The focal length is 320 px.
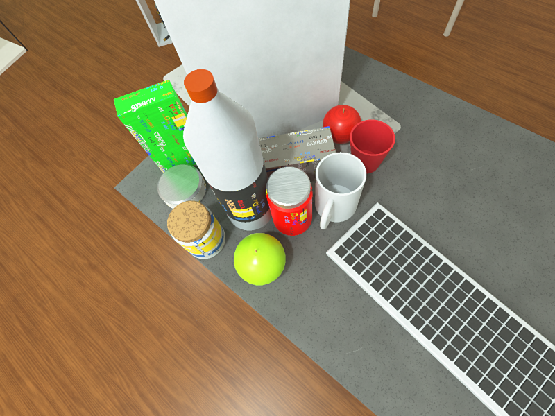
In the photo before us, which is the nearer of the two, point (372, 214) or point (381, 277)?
point (381, 277)

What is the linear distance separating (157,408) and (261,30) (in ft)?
3.820

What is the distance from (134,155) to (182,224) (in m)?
1.172

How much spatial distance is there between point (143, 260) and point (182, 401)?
0.529 m

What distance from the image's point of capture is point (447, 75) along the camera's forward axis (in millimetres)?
1529

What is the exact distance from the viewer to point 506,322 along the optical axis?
0.475 meters

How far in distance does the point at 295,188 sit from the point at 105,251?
1.141 meters

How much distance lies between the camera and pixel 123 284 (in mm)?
1258

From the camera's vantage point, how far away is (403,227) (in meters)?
0.548

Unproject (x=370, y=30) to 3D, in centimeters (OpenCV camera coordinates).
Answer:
(48.8, -92.6, 169.8)

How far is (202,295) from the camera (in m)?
1.212

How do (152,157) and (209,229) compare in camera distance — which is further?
(152,157)

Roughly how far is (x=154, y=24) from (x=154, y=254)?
1.316m

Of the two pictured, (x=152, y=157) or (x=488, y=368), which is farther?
(x=152, y=157)

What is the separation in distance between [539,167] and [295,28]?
19.55 inches

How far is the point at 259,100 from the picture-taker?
55.1cm

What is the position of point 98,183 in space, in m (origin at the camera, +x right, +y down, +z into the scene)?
(-0.807, -0.111, 1.462)

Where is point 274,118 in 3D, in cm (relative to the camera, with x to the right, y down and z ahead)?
(-0.6, -16.7, 60.4)

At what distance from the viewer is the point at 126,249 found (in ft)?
4.322

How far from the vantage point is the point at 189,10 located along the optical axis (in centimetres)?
38.1

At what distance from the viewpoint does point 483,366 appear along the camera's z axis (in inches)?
17.80
